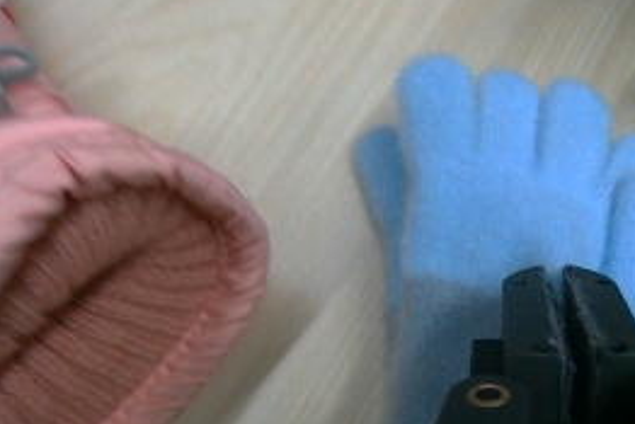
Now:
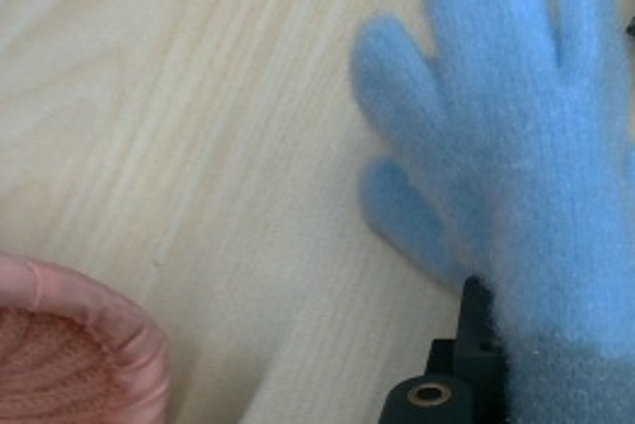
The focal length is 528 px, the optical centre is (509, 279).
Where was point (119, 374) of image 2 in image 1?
[228, 272]
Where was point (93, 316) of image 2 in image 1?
[233, 220]
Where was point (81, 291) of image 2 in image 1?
[232, 198]
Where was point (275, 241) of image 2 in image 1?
[348, 201]
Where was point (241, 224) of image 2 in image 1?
[323, 182]
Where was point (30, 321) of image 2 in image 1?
[187, 213]
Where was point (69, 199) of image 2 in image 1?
[186, 134]
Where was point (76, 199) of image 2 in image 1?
[191, 135]
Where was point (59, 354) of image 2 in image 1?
[196, 245]
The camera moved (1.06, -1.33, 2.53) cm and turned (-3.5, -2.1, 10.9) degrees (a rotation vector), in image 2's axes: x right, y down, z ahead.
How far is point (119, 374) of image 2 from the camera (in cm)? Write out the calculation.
Same point in image 1: (228, 272)
Lens distortion: small
Without the rotation = (228, 272) rotated by (3.5, 2.1, -10.9) degrees = (253, 291)
Shift in x = 253 - 119 = 134 px
Pixels from centre = 253 - 509 = -256 px
Depth = (focal length * move right - pixels from centre * move ahead) / shift = (528 * 1.06 - (-256) * 2.53) / 134 = (559.68 - (-647.68)) / 134 = 1207.36 / 134 = 9.0 cm
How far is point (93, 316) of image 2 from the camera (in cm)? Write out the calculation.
Same point in image 1: (233, 220)
Lens distortion: small
Without the rotation = (233, 220) rotated by (3.5, 2.1, -10.9) degrees = (247, 240)
Shift in x = 247 - 93 = 154 px
Pixels from centre = 247 - 509 = -262 px
Depth = (focal length * move right - pixels from centre * move ahead) / shift = (528 * 1.06 - (-262) * 2.53) / 154 = (559.68 - (-662.86)) / 154 = 1222.54 / 154 = 7.9 cm
